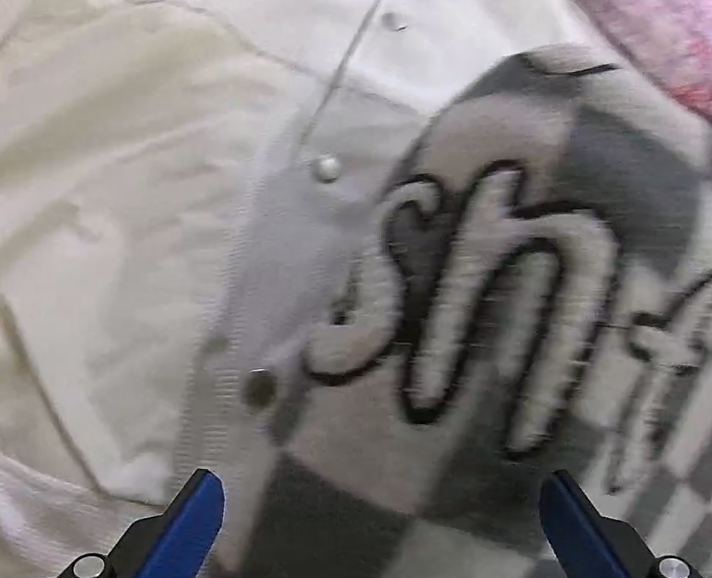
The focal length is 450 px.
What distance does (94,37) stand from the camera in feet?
0.532

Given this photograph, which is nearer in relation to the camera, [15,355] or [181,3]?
[15,355]

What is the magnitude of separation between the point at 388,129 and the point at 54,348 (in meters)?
0.186

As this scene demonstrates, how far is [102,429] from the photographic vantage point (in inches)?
5.76

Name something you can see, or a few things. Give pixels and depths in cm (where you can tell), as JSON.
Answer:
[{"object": "smooth cream jacket", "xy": [87, 176], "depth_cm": 15.1}, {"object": "fuzzy grey-and-white checkered sweater", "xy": [456, 470]}]

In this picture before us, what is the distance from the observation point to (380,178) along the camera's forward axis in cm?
21.7

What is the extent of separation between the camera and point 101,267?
0.154 meters

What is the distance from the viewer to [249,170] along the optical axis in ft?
0.604

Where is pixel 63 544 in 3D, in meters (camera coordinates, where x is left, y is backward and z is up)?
(0.121, -0.132, -0.097)

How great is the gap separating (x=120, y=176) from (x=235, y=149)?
0.050m

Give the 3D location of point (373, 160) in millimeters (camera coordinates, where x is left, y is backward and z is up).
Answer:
(-8, -218, 64)

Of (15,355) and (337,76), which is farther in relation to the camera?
(337,76)

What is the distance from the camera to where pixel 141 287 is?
160mm

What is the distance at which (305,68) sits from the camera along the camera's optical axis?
208mm

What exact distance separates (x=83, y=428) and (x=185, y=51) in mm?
168

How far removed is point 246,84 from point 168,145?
1.93 inches

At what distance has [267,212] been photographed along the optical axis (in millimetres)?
184
